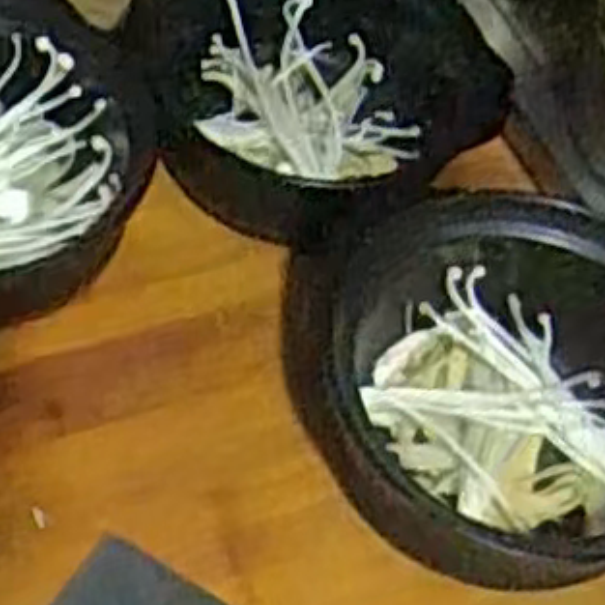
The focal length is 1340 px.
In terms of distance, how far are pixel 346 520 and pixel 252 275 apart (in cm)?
13.2

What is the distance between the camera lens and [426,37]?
715 millimetres

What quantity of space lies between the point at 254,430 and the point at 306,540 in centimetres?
5.5

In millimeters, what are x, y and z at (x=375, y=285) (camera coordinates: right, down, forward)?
(33, -8, 620)

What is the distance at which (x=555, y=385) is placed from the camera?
0.62 m

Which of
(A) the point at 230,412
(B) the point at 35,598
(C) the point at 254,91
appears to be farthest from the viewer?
(C) the point at 254,91

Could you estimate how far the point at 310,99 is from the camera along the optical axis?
703mm

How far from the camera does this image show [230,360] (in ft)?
2.08

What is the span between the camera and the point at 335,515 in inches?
23.56

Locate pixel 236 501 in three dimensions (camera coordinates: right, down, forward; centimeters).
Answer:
(-2.9, 8.7, 59.7)

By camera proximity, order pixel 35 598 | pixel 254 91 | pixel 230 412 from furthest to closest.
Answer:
1. pixel 254 91
2. pixel 230 412
3. pixel 35 598

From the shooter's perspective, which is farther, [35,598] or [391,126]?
[391,126]

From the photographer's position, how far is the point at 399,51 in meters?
0.72

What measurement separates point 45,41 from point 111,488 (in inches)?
8.61

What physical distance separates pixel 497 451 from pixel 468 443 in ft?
0.04

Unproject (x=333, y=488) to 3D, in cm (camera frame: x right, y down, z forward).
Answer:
(1.3, 8.1, 60.1)

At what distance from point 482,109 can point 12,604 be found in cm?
32.8

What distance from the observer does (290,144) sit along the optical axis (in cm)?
67.8

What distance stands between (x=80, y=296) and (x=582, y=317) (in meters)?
0.24

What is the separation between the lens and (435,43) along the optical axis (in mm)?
712

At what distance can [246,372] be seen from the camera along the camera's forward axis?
630mm
